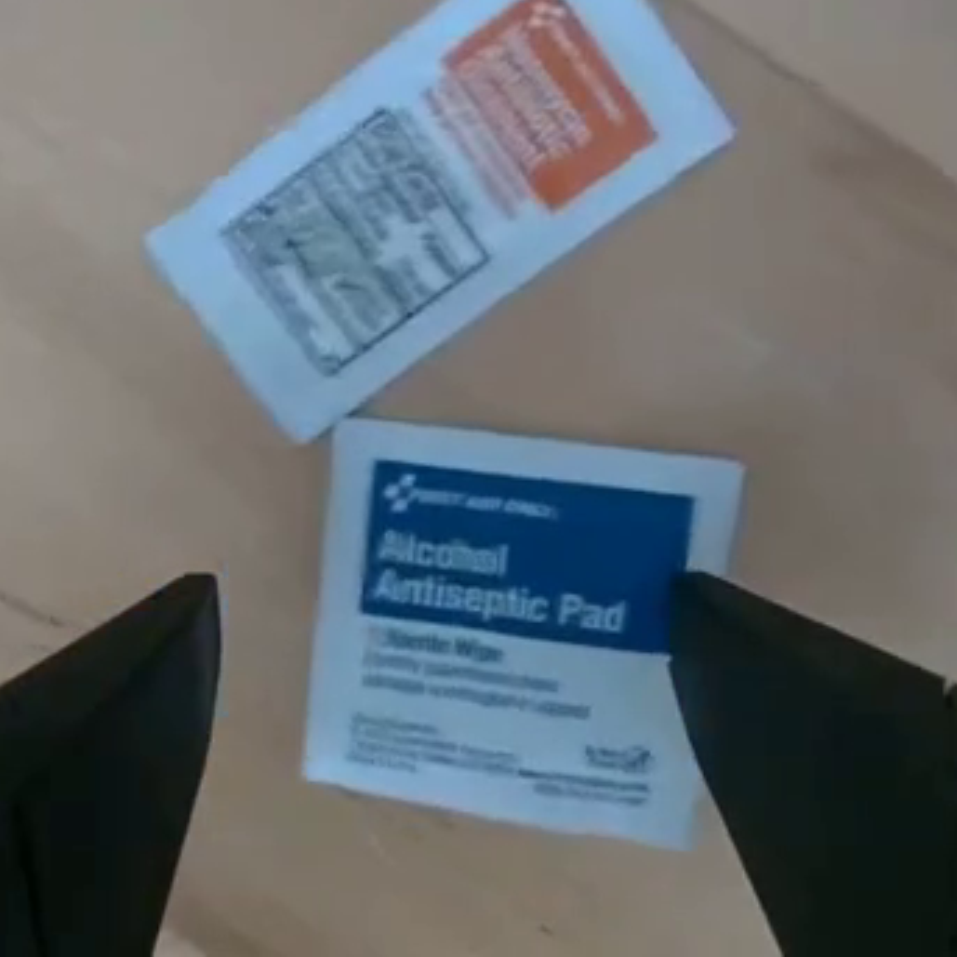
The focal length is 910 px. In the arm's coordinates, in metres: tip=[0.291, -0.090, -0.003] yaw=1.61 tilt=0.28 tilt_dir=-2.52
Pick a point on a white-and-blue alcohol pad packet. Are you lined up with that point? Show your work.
White-and-blue alcohol pad packet: pixel (517, 637)
Going straight down, the gripper lands at: (457, 606)
Error right in the picture ≈ 0.008 m
Error up in the picture ≈ -0.004 m
Picture right, in the arm's axes = (cos(yaw), sin(yaw)) = (cos(1.61), sin(1.61)) = (-0.039, 0.999)
Picture up, in the arm's axes = (-sin(yaw), cos(yaw)) = (-0.999, -0.039)
Move = error right × picture right + error up × picture up = 0.008 × (-0.039, 0.999) + (-0.004) × (-0.999, -0.039) = (0.004, 0.008) m
New position = tip + move = (0.291, -0.090) + (0.004, 0.008) = (0.295, -0.082) m
Length of the move = √(0.004² + 0.008²) = 0.009 m
Lined up (within 0.02 m)? 0.009 < 0.02, so yes
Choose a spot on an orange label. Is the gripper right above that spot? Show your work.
Orange label: pixel (548, 93)
Going straight down, the gripper lands at: (457, 606)
Error right in the picture ≈ 0.010 m
Error up in the picture ≈ 0.062 m
Picture right, in the arm's axes = (cos(yaw), sin(yaw)) = (cos(1.61), sin(1.61)) = (-0.039, 0.999)
Picture up, in the arm's axes = (-sin(yaw), cos(yaw)) = (-0.999, -0.039)
Move = error right × picture right + error up × picture up = 0.010 × (-0.039, 0.999) + 0.062 × (-0.999, -0.039) = (-0.062, 0.008) m
New position = tip + move = (0.291, -0.090) + (-0.062, 0.008) = (0.229, -0.082) m
Length of the move = √((-0.062)² + 0.008²) = 0.063 m
Lined up (within 0.02 m)? 0.063 ≥ 0.02, so no
